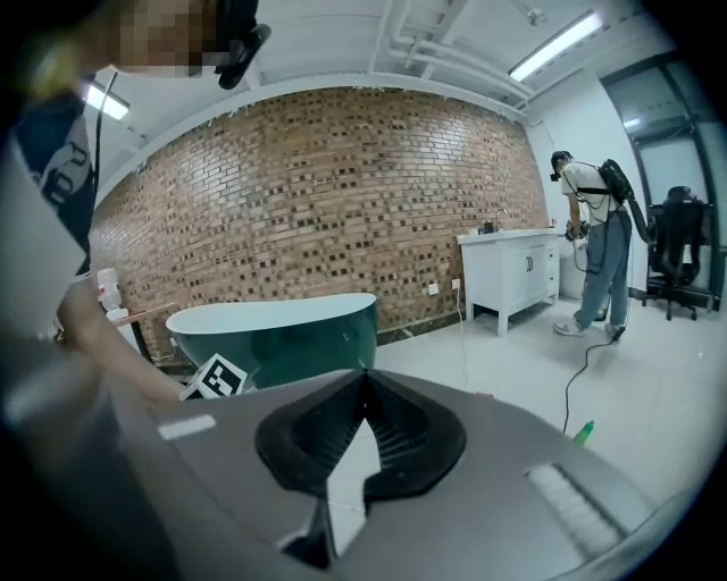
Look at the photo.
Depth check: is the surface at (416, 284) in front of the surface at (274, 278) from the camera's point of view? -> No.
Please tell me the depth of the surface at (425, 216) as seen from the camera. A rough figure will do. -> 5 ft.
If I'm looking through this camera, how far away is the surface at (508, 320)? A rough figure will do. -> 4 ft.
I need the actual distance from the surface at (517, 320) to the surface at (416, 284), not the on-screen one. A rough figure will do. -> 3 ft.
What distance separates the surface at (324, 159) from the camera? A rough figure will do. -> 4 ft.
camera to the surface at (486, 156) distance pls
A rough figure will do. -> 5 ft.
